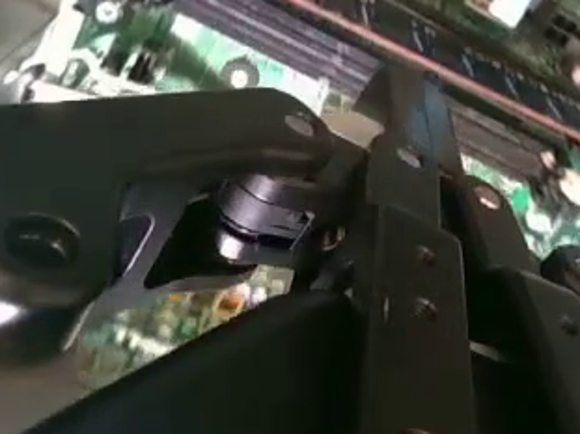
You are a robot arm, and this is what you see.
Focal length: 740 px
Next, the distance between the spot at 331,326 and the spot at 396,241. [cm] Leave out the unit.
1.5

From where this photo was taken, how far away is the spot at 47,403? [cm] Leave out the unit.
7.1

What's the as-the-crow-flies distance from the spot at 403,230 to the spot at 549,235? [cm] Leave out the unit.
17.5

depth of the spot at 260,211
[cm] Leave out the unit.
10.8

Hey, which is nearer the camera, the spot at 297,32 or the spot at 331,326?
spot at 331,326

Judge whether the spot at 396,241 lies more than 20 cm away from the camera. (yes/no)
No

quick q: the spot at 403,230 farther from cam than the spot at 549,235? (yes/no)
No

Can you measure the spot at 47,403 to the spot at 260,211? [cm] Leave out the unit.
4.4

